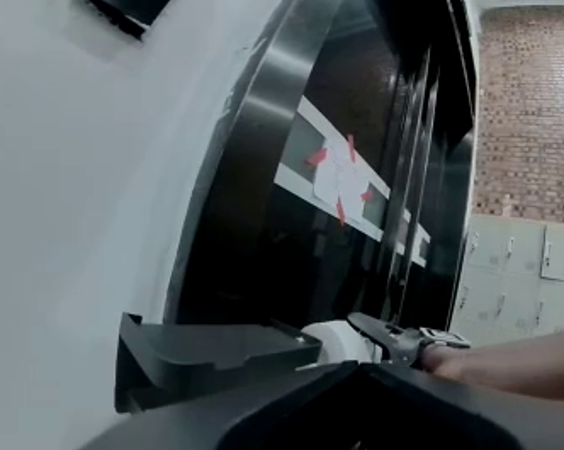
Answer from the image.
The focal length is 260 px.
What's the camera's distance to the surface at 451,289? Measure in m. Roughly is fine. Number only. 1.37
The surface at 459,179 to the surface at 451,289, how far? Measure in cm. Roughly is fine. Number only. 83
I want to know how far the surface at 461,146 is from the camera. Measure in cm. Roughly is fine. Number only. 162
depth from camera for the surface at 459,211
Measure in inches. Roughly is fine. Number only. 59
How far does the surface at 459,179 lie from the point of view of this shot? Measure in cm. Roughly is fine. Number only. 156
